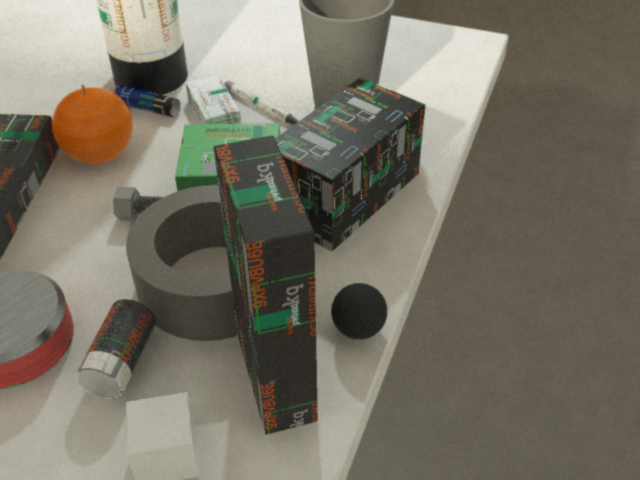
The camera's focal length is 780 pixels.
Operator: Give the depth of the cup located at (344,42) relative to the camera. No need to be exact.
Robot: 68 cm
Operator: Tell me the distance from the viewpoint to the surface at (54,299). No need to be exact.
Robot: 54 cm
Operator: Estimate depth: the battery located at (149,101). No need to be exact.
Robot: 75 cm
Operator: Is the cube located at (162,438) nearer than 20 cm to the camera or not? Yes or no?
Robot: No
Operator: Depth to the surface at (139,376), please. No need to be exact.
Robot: 53 cm
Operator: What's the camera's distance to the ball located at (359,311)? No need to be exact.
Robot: 53 cm
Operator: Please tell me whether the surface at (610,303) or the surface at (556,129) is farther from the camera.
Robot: The surface at (556,129)
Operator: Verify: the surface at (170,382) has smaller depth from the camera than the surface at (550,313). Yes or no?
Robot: Yes
